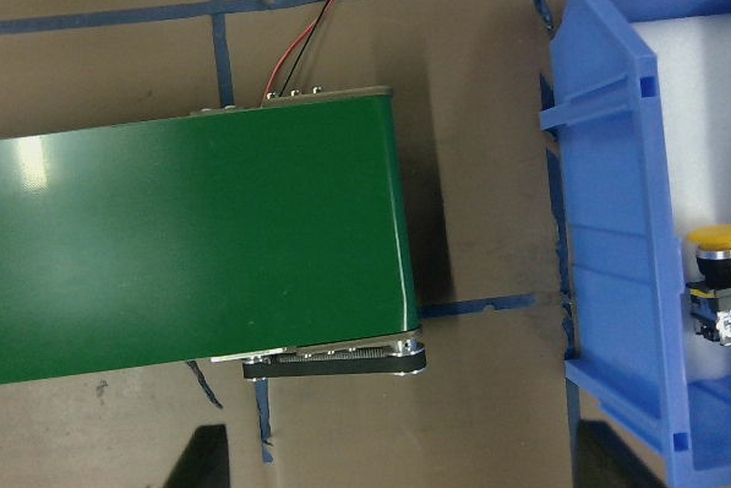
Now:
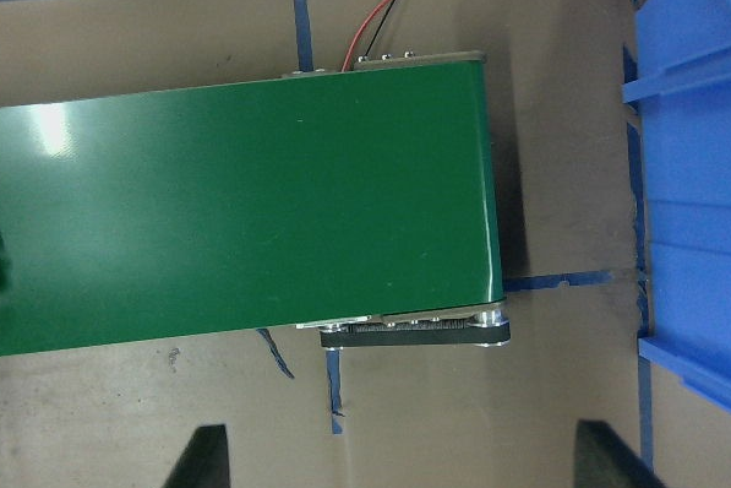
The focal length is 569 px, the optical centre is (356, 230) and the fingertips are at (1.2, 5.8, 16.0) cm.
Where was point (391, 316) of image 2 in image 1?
[308, 347]
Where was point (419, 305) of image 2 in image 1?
[335, 336]
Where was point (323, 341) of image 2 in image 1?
[246, 372]
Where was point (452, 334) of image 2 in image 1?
[369, 363]
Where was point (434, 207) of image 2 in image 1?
[347, 241]
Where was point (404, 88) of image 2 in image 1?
[314, 124]
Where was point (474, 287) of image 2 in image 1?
[387, 318]
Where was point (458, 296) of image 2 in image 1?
[372, 326]
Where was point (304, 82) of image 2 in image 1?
[217, 119]
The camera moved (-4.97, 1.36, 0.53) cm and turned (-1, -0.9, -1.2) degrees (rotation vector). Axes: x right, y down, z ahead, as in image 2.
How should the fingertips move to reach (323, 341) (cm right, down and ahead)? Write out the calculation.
In image 1: (246, 372)
Lens distortion: small
Without the rotation = (246, 372) rotated by (1, 0.9, 1.2) degrees = (253, 359)
Shift in x = 253 − 323 = -70 px
Pixels from centre = 253 − 356 = -103 px
Depth = (focal length × move right − pixels from centre × move ahead) / shift = (569 × (-4.97) − (-103) × 0.53) / (-70) = (-2827.93 − (-54.59)) / (-70) = -2773.34 / (-70) = 39.6 cm
Right of the camera = (x − centre x) × depth / focal length = (323 − 356) × 39.6 / 569 = -2.3 cm
Down from the camera = (y − centre y) × depth / focal length = (341 − 230) × 39.6 / 569 = 7.7 cm
From the fingertips = (right, down, depth) − fingertips = (-2.3, 7.7, 39.6) − (1.2, 5.8, 16.0) = (-3.5, 1.9, 23.6) cm
Between the fingers? no
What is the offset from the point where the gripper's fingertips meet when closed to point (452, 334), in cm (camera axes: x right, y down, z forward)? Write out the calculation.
In image 1: (369, 363)
Lens distortion: small
Without the rotation = (369, 363) rotated by (1, 0.9, 1.2) degrees = (375, 353)
Shift in x = 375 − 452 = -77 px
Pixels from centre = 375 − 356 = 19 px
Depth = (focal length × move right − pixels from centre × move ahead) / shift = (569 × (-4.97) − 19 × 0.53) / (-77) = (-2827.93 − 10.07) / (-77) = -2838 / (-77) = 36.9 cm
Right of the camera = (x − centre x) × depth / focal length = (452 − 356) × 36.9 / 569 = 6.2 cm
Down from the camera = (y − centre y) × depth / focal length = (334 − 230) × 36.9 / 569 = 6.7 cm
From the fingertips = (right, down, depth) − fingertips = (6.2, 6.7, 36.9) − (1.2, 5.8, 16.0) = (5.0, 0.9, 20.9) cm
Between the fingers? no
